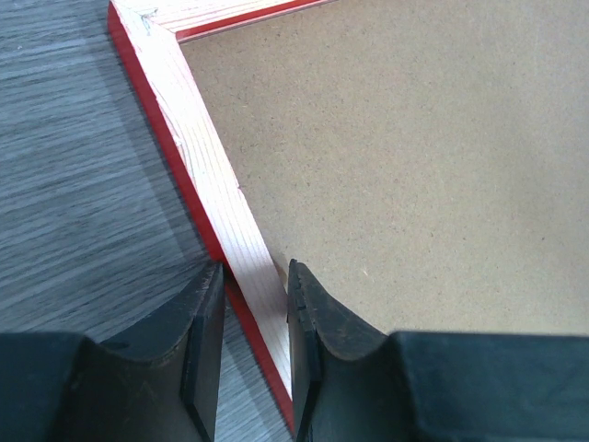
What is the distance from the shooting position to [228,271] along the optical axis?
0.145 m

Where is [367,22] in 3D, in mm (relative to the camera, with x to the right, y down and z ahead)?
(33, -90, 183)

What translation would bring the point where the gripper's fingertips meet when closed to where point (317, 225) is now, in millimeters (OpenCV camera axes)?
(25, -17, 18)

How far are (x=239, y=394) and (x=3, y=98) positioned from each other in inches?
5.20

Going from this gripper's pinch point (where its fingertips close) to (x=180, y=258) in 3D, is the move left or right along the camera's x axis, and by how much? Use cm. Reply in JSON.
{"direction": "left", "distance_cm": 2.6}

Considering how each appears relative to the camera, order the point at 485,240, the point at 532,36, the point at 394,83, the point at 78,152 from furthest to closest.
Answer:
the point at 532,36, the point at 485,240, the point at 394,83, the point at 78,152

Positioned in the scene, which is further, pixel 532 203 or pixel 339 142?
pixel 532 203

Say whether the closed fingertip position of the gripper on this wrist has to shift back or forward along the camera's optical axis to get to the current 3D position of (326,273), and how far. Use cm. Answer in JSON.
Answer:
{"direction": "forward", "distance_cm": 2.0}

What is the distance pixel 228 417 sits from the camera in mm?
150

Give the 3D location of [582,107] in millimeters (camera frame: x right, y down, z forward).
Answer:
(177, -70, 261)

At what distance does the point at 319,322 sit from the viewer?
0.088 m

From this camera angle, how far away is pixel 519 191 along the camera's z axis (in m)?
0.230

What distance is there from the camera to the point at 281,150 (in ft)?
0.524

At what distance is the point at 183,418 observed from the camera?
69mm

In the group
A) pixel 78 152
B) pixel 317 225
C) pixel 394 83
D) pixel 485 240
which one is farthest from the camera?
pixel 485 240

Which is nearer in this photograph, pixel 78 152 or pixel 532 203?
pixel 78 152

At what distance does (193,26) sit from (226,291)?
98 mm

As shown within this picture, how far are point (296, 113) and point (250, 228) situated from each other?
5.2 cm

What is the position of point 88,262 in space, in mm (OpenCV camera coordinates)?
(-69, 14, 128)

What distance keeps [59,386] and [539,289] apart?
0.259m

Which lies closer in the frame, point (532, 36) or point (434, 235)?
point (434, 235)

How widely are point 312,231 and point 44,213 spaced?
0.099 meters

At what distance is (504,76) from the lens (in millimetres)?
227

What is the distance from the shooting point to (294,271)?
0.438 feet

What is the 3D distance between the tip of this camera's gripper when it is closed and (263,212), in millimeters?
24

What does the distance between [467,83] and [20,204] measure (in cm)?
21.0

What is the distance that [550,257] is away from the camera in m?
0.241
